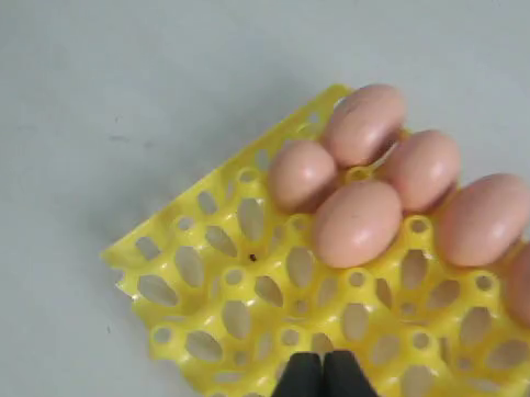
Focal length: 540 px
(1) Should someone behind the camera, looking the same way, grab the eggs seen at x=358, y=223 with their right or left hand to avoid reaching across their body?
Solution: right
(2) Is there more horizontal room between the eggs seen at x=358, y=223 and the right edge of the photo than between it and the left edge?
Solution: no
